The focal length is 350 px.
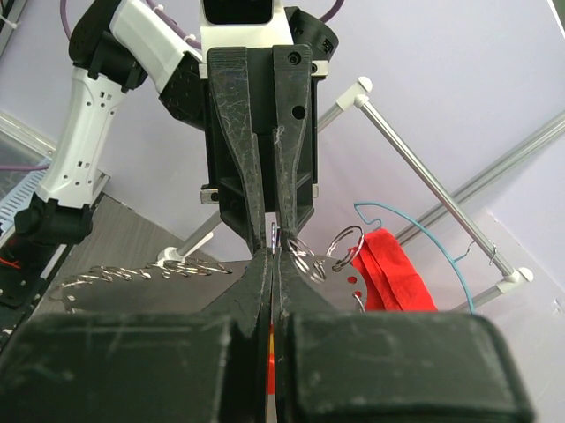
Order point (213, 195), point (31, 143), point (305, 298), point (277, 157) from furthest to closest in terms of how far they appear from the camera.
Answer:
point (31, 143) → point (213, 195) → point (277, 157) → point (305, 298)

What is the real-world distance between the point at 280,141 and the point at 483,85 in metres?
0.788

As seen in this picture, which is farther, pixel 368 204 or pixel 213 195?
pixel 368 204

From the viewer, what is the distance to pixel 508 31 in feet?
2.328

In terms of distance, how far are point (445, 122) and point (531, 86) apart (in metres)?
0.195

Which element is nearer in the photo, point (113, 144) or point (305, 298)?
point (305, 298)

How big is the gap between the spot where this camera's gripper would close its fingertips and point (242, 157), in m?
0.059

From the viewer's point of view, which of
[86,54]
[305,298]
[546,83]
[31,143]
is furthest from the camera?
[546,83]

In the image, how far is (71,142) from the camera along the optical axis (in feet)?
1.581

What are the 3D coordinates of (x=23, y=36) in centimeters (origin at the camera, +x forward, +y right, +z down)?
(64.5, -47.8, -33.7)

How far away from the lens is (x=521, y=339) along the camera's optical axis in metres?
0.666

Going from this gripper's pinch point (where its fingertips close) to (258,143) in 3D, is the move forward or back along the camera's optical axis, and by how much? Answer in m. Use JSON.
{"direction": "forward", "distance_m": 0.050}

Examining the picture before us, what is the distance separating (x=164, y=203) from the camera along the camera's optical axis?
0.893m

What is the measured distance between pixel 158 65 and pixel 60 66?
46.0 cm

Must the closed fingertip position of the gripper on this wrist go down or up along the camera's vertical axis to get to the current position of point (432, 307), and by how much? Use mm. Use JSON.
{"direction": "down", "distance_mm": 164}

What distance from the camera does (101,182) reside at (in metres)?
0.814

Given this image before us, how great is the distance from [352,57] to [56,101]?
24.63 inches

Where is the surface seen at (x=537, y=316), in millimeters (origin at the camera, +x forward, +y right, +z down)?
(666, 504, 197)

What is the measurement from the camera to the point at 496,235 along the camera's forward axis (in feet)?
2.673

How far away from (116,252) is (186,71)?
504 mm

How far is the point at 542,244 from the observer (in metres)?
0.729

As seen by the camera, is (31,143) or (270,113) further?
(31,143)

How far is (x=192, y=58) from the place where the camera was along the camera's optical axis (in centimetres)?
33.5

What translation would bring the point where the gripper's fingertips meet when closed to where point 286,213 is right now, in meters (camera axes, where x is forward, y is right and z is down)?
(0.016, 0.006, -0.019)

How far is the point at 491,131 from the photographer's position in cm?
83.6

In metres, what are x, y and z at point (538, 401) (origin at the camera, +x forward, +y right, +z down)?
(0.597, 0.454, 0.324)

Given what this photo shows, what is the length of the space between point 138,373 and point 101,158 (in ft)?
2.929
